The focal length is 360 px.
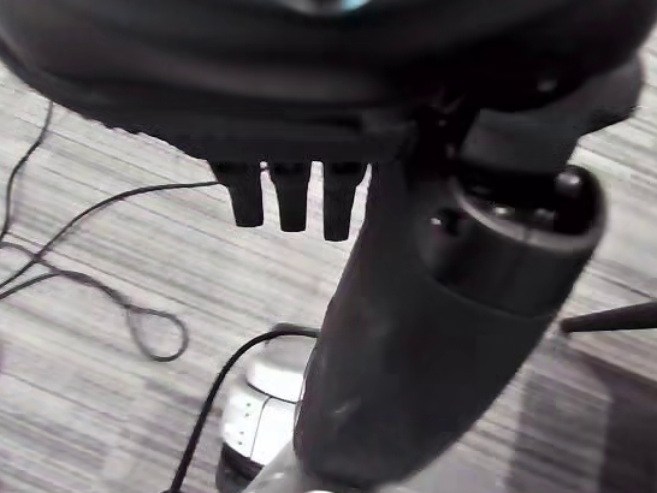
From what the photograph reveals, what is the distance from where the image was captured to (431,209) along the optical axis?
61 mm

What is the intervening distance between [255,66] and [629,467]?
87.1cm

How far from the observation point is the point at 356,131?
0.198 ft

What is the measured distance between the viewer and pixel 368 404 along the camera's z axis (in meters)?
0.085

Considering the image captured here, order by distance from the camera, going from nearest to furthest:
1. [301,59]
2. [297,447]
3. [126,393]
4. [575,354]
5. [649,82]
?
[301,59], [297,447], [126,393], [575,354], [649,82]

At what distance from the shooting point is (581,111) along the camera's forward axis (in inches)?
1.94

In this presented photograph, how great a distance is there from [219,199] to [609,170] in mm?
799

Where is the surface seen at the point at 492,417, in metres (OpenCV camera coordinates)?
(0.278, 0.290, 0.618)

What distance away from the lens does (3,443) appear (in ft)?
1.700

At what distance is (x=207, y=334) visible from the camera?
1.961ft

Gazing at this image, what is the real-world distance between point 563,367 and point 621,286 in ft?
0.670

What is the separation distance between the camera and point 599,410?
63.9cm

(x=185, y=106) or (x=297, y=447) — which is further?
(x=297, y=447)

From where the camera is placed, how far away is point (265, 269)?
63.9 centimetres

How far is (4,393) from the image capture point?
0.537m

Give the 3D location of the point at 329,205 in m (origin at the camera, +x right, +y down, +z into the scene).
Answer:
(0.000, -0.014, 0.127)

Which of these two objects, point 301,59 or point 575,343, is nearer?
point 301,59

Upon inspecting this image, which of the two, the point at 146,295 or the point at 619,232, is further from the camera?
the point at 619,232

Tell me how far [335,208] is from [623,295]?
807 mm

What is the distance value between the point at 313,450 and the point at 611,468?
2.491ft

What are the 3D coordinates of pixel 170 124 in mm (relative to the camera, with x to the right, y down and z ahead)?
(-26, -20, 61)

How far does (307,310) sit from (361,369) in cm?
55.5

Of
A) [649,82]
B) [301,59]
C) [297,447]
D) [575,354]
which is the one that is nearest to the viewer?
[301,59]
